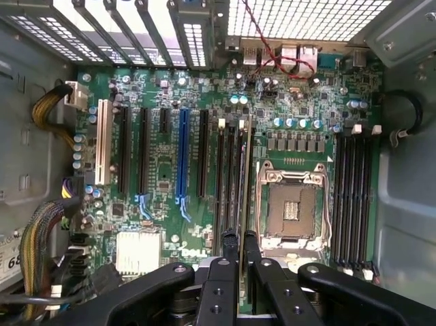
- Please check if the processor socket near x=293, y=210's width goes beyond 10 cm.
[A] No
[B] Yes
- A
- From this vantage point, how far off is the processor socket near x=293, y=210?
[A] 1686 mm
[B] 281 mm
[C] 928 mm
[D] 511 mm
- B
